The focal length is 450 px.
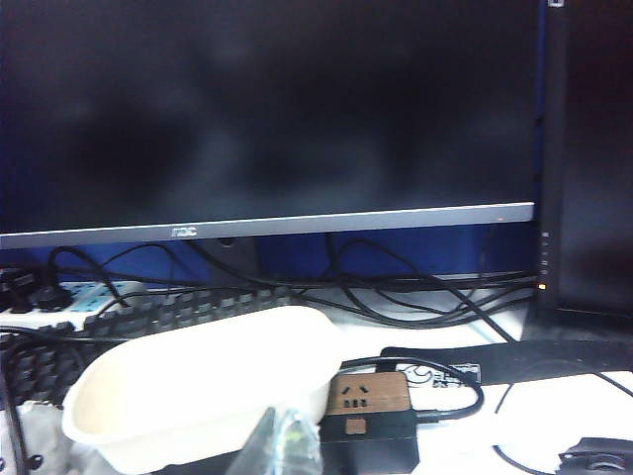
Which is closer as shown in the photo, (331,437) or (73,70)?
(331,437)

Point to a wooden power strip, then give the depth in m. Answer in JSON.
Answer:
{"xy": [368, 399], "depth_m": 0.340}

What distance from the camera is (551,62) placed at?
13.17 inches

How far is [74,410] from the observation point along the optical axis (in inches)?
11.61

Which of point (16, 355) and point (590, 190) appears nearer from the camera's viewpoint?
point (590, 190)

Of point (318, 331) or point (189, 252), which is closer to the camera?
point (318, 331)

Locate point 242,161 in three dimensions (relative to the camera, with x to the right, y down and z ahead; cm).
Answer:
(-7.0, -6.5, 39.7)

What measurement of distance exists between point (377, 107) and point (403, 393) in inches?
8.86

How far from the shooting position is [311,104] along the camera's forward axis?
370 mm

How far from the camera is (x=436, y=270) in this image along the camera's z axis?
1.905ft

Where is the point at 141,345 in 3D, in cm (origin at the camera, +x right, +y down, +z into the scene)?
(-14.5, 8.9, 36.4)

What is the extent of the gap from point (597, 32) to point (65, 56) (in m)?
0.421

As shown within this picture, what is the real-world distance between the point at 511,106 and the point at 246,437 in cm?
31.0

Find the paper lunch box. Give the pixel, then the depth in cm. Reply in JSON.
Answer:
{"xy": [189, 397], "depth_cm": 36.4}

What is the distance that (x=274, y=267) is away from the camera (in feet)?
1.944

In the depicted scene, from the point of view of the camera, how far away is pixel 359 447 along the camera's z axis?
1.014 feet

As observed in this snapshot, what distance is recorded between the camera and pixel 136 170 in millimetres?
414

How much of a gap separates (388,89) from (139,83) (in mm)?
209

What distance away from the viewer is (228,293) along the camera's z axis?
489mm
